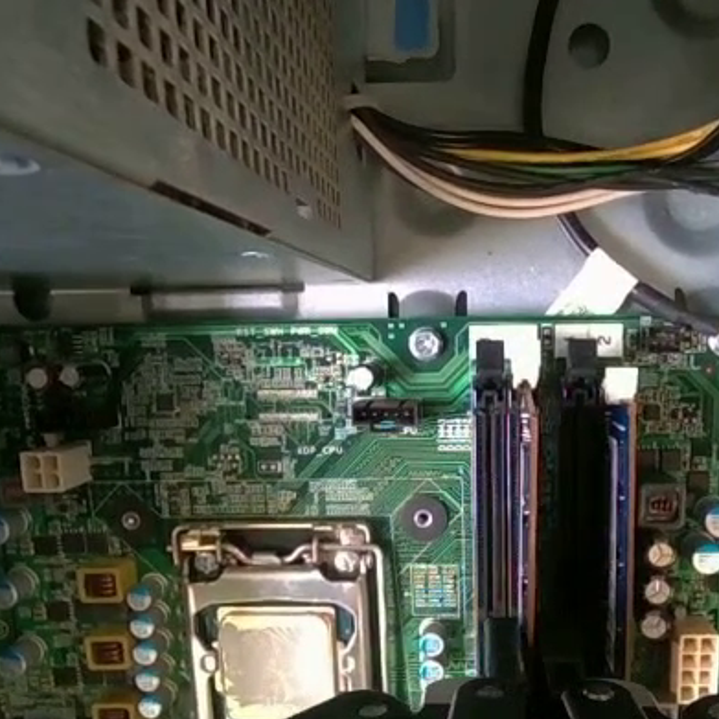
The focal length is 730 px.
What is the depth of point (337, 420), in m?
0.180
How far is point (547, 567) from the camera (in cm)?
16.8
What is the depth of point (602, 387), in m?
0.160
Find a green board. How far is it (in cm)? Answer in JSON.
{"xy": [214, 423], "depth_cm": 18.0}
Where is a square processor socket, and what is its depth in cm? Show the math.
Location: (278, 651)
Endpoints: (219, 666), (337, 666)
Size in pixels = 337 - 219 = 118 px
Actual size ~ 3.0 cm
Depth = focal length * actual size / size in pixels = 730 * 3.0 / 118 = 18.6 cm
